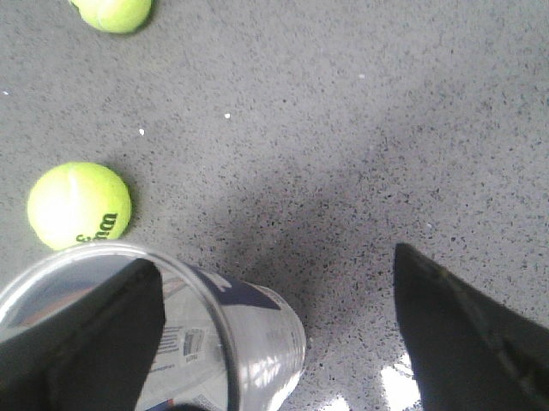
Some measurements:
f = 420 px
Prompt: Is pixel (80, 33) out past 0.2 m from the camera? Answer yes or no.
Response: yes

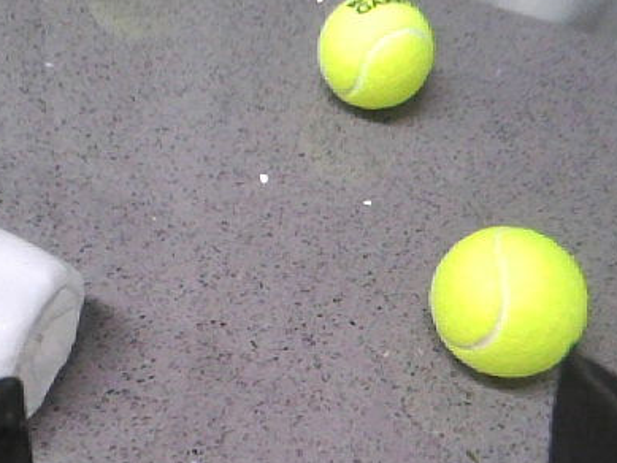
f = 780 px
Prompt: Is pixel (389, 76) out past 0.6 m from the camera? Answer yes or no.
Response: no

